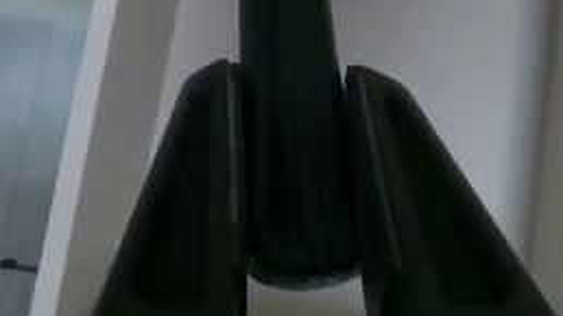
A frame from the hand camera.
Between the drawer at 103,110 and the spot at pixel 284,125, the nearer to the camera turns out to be the spot at pixel 284,125.
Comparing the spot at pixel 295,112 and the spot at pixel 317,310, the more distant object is the spot at pixel 317,310.
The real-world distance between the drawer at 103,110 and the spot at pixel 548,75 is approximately thirteen inches.
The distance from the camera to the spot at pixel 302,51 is five inches.
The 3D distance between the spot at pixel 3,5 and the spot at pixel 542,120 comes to twenty-six inches.
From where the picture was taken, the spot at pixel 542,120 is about twenty-one inches away.
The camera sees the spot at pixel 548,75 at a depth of twenty-one inches.
